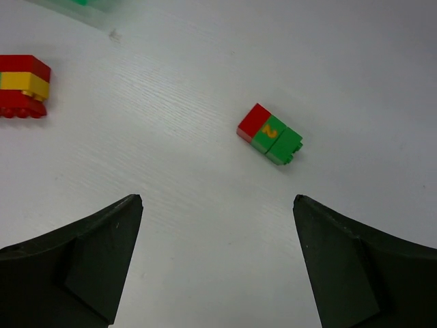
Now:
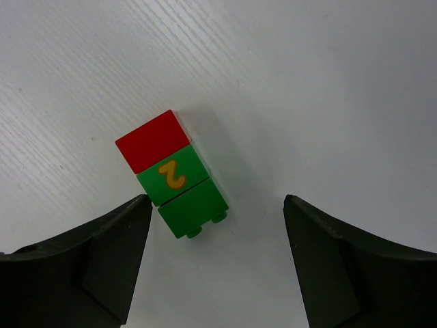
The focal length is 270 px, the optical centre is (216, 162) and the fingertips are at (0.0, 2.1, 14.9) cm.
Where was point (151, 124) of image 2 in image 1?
[251, 112]
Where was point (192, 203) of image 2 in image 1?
[283, 142]
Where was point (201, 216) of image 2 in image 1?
[290, 147]
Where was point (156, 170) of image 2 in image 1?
[261, 131]
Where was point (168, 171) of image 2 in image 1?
[267, 130]
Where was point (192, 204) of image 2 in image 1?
[284, 143]
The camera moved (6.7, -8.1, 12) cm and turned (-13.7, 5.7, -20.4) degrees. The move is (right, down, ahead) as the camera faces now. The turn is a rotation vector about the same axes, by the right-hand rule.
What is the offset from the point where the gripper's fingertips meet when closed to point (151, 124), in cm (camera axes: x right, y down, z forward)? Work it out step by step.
In image 1: (251, 112)
Lens distortion: small
Without the rotation = (251, 112) rotated by (13.7, -5.7, 20.4) degrees = (254, 55)
Disparity in x = 254 - 151 = 103 px
Pixels from centre = 254 - 216 = 38 px
Depth = (focal length * move right - pixels from centre * move ahead) / disparity = (270 * 6.7 - 38 * 12) / 103 = (1809 - 456) / 103 = 1353 / 103 = 13.1 cm
Right of the camera = (x - centre x) * depth / focal length = (151 - 216) * 13.1 / 270 = -3.2 cm
Down from the camera = (y - centre y) * depth / focal length = (124 - 162) * 13.1 / 270 = -1.8 cm
Offset = (right, down, depth) - fingertips = (-3.2, -1.8, 13.1) - (0.0, 2.1, 14.9) = (-3.2, -3.9, -1.8) cm
If I closed now, would that point be between the fingertips? no
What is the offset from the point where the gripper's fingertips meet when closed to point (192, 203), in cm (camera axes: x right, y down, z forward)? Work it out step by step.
In image 1: (283, 142)
Lens distortion: small
Without the rotation = (283, 142) rotated by (13.7, -5.7, 20.4) degrees = (272, 98)
Disparity in y = 98 - 203 = -105 px
Pixels from centre = 98 - 162 = -64 px
Depth = (focal length * move down - pixels from centre * move ahead) / disparity = (270 * (-8.1) - (-64) * 12) / (-105) = (-2187 - (-768)) / (-105) = -1419 / (-105) = 13.5 cm
Right of the camera = (x - centre x) * depth / focal length = (192 - 216) * 13.5 / 270 = -1.2 cm
Down from the camera = (y - centre y) * depth / focal length = (203 - 162) * 13.5 / 270 = 2.0 cm
Offset = (right, down, depth) - fingertips = (-1.2, 2.0, 13.5) - (0.0, 2.1, 14.9) = (-1.2, -0.1, -1.4) cm
If I closed now, would that point be between the fingertips? maybe
